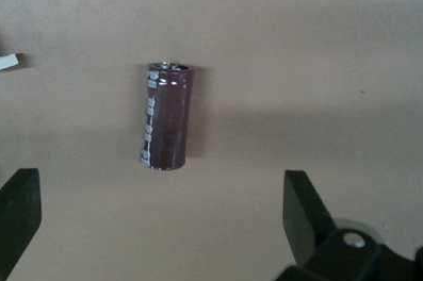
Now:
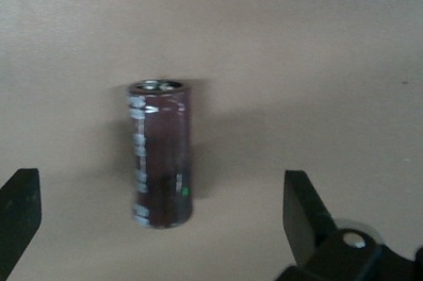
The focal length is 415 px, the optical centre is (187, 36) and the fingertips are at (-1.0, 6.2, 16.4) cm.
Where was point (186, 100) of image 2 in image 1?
[189, 79]
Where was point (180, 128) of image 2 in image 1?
[182, 99]
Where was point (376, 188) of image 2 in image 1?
[331, 172]
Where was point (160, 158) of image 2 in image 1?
[164, 118]
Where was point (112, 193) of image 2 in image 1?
[126, 139]
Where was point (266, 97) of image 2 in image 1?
[253, 88]
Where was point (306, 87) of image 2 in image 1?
[284, 85]
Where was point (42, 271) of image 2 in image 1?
[69, 195]
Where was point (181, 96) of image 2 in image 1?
[186, 75]
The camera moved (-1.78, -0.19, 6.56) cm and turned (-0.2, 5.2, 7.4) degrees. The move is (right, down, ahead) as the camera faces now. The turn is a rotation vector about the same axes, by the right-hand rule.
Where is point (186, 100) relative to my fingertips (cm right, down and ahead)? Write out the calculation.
Match in image 1: (189, 79)
Lens distortion: small
Corrected for the turn = (189, 79) rotated by (0.2, -5.2, -7.4) degrees = (157, 79)
Shift in x = 157 − 186 = -29 px
Pixels from centre = 157 − 187 = -30 px
Depth = (focal length × move right − pixels from centre × move ahead) ÷ shift = (415 × (-1.78) − (-30) × 6.56) ÷ (-29) = (-738.7 − (-196.8)) ÷ (-29) = -541.9 ÷ (-29) = 18.7 cm
Right of the camera = (x − centre x) × depth ÷ focal length = (186 − 187) × 18.7 ÷ 415 = 0.0 cm
Down from the camera = (y − centre y) × depth ÷ focal length = (100 − 36) × 18.7 ÷ 415 = 2.9 cm
From the fingertips = (right, down, depth) − fingertips = (0.0, 2.9, 18.7) − (-1.0, 6.2, 16.4) = (1.0, -3.3, 2.3) cm
Between the fingers? no
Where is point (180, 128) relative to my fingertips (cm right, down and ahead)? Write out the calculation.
Match in image 1: (182, 99)
Lens distortion: small
Corrected for the turn = (182, 99) rotated by (0.2, -5.2, -7.4) degrees = (152, 100)
Shift in x = 152 − 180 = -28 px
Pixels from centre = 152 − 187 = -35 px
Depth = (focal length × move right − pixels from centre × move ahead) ÷ shift = (415 × (-1.78) − (-35) × 6.56) ÷ (-28) = (-738.7 − (-229.6)) ÷ (-28) = -509.1 ÷ (-28) = 18.2 cm
Right of the camera = (x − centre x) × depth ÷ focal length = (180 − 187) × 18.2 ÷ 415 = -0.3 cm
Down from the camera = (y − centre y) × depth ÷ focal length = (128 − 36) × 18.2 ÷ 415 = 4.0 cm
From the fingertips = (right, down, depth) − fingertips = (-0.3, 4.0, 18.2) − (-1.0, 6.2, 16.4) = (0.7, -2.2, 1.8) cm
Between the fingers? no
